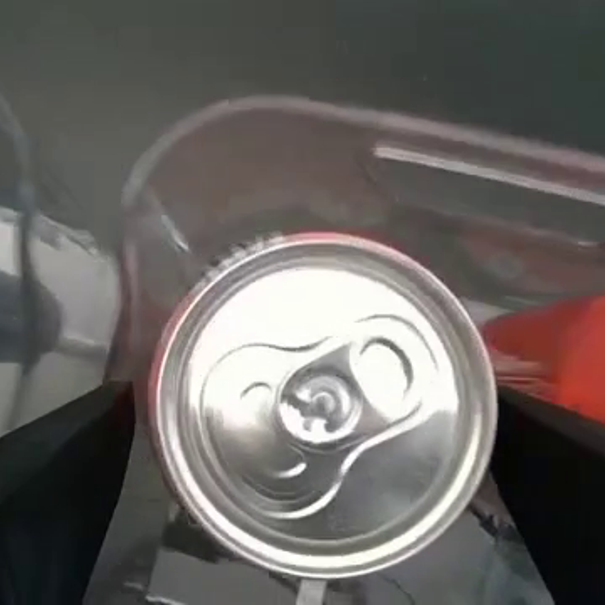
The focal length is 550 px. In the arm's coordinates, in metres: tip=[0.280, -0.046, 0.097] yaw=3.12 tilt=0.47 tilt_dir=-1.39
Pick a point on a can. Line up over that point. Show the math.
Can: pixel (325, 410)
Spot straight below the gripper: (309, 397)
Offset right in the picture: about 0.002 m
Offset up in the picture: about 0.000 m
Picture right, in the arm's axes = (cos(yaw), sin(yaw)) = (cos(3.12), sin(3.12)) = (-1.000, 0.022)
Picture up, in the arm's axes = (-sin(yaw), cos(yaw)) = (-0.022, -1.000)
Move = offset right * picture right + offset up * picture up = 0.002 * (-1.000, 0.022) + 0.000 * (-0.022, -1.000) = (-0.002, 0.000) m
Goal = tip + move = (0.280, -0.046) + (-0.002, 0.000) = (0.278, -0.046) m
Length of the move = sqrt((-0.002)^2 + 0.000^2) = 0.002 m
Lined up before the move (within 0.02 m)? 0.002 < 0.02, so yes
